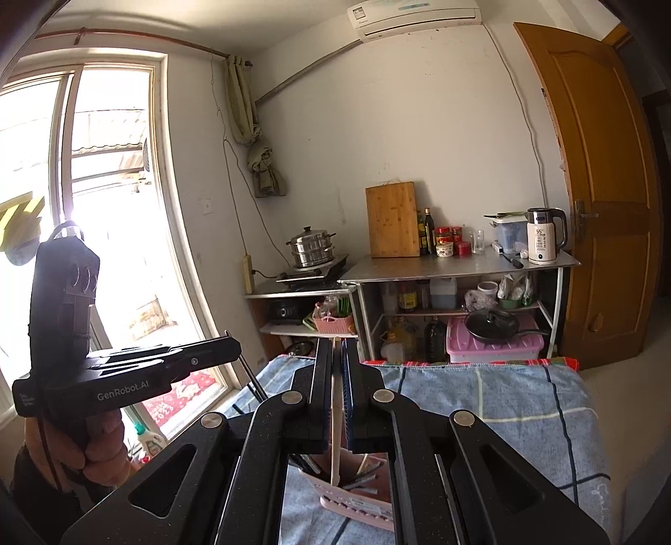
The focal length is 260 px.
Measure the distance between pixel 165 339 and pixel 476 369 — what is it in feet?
12.071

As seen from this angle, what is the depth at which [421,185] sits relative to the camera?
139.9cm

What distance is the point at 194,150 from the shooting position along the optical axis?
121.1cm

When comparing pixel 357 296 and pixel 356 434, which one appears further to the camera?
pixel 357 296

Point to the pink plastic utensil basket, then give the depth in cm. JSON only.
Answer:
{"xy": [357, 502], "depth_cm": 21.7}

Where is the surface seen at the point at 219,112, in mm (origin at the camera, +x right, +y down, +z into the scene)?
(-755, -1113, 1313)

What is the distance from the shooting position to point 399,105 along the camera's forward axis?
1.273m

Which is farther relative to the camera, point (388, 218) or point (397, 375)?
point (388, 218)

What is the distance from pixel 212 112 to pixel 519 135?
1895mm

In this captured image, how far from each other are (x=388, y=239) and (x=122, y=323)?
12.078 feet

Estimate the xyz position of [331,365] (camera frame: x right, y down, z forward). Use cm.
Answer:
(-0.1, 3.4, 10.2)

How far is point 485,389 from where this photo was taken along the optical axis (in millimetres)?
414

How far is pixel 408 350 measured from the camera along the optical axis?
5.120 feet

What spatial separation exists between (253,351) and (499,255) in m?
1.582

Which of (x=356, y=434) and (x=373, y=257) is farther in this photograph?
(x=373, y=257)

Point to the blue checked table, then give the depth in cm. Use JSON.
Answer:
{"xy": [503, 402], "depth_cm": 36.6}

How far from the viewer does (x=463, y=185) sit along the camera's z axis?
1291 millimetres

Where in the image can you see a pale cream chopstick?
[335,443]

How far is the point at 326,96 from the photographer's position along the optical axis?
1416mm

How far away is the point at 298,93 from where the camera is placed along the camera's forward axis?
4.818ft
